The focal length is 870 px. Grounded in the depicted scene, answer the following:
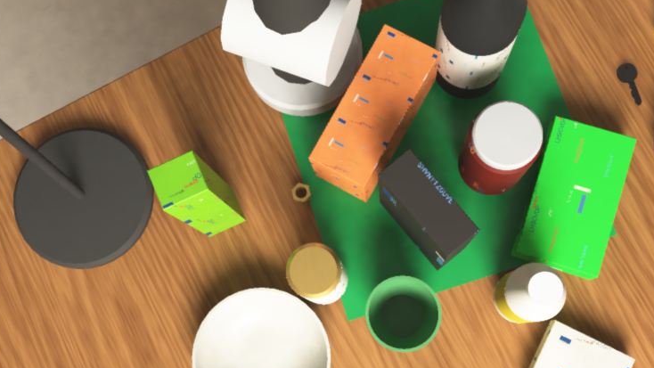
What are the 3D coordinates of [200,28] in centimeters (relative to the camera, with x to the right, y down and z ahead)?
(-28.6, -35.2, 196.4)

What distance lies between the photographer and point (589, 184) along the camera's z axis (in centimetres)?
91.2

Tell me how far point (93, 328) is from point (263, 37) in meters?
0.382

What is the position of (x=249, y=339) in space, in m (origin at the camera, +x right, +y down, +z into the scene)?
(-0.085, 0.168, 0.946)

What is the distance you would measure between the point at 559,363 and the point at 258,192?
1.204 ft

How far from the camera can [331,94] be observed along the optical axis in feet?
3.127

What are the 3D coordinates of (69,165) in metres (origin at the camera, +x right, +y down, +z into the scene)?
(-0.292, -0.021, 0.980)

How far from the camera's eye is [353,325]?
37.21 inches

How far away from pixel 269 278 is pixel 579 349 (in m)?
0.333

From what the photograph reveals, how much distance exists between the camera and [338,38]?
83.8cm

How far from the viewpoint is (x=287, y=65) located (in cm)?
85.4

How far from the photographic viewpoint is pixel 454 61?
87.0 centimetres

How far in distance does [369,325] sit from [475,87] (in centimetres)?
27.9

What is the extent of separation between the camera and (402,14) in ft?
3.281

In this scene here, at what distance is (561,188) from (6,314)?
624 millimetres

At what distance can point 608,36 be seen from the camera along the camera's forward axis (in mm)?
981

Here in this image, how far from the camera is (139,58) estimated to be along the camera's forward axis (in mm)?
1961

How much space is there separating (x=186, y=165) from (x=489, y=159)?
10.96 inches
